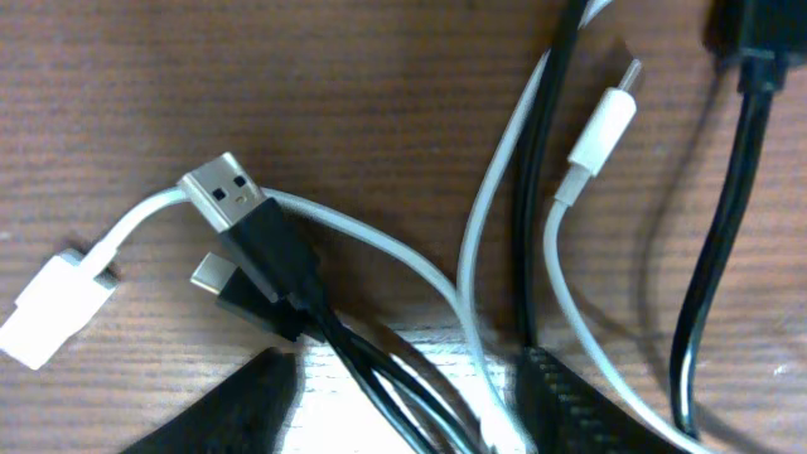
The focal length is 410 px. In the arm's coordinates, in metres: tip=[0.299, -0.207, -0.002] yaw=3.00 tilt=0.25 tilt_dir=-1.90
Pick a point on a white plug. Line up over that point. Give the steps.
White plug: pixel (66, 294)
Going straight down, the gripper lands at: (402, 366)
Error right in the image ~ -0.078 m
Error up in the image ~ 0.017 m
Image right, in the arm's axes = (cos(yaw), sin(yaw)) = (cos(3.00), sin(3.00)) = (-0.990, 0.141)
Image up, in the arm's axes = (-sin(yaw), cos(yaw)) = (-0.141, -0.990)
Move = error right * image right + error up * image up = -0.078 * (-0.990, 0.141) + 0.017 * (-0.141, -0.990) = (0.075, -0.028) m
New position = tip + move = (0.299, -0.207) + (0.075, -0.028) = (0.374, -0.235) m
Distance to move = sqrt(0.075**2 + (-0.028)**2) = 0.080 m
Already lined up (within 0.02 m)? 0.080 >= 0.02, so no
